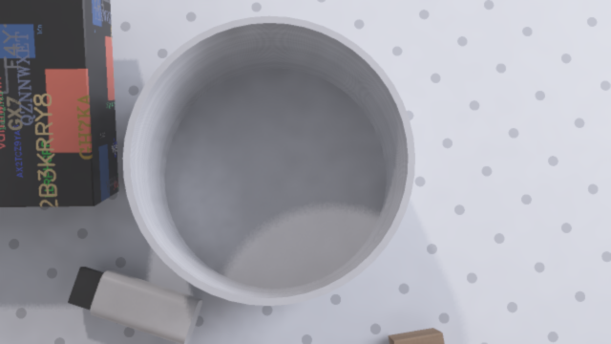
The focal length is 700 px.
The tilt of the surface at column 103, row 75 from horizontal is 90 degrees.
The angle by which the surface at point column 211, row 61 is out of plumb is 1 degree.
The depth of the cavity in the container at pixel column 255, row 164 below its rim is 53 millimeters.
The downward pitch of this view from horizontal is 83 degrees.
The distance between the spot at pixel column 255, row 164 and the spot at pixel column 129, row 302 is 71 millimeters.
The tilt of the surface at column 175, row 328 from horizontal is 1 degree.
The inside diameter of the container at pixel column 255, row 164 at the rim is 89 millimeters.
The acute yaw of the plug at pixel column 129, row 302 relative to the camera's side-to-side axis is 18 degrees.
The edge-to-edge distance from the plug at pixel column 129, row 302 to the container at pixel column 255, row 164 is 10 millimeters.
